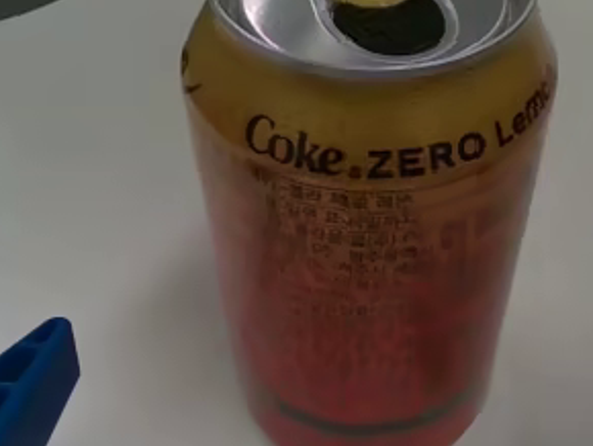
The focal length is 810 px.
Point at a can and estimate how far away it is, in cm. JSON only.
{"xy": [377, 189], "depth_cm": 12.6}
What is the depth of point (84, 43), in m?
0.325
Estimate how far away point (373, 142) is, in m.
0.122
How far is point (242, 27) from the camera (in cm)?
12.5
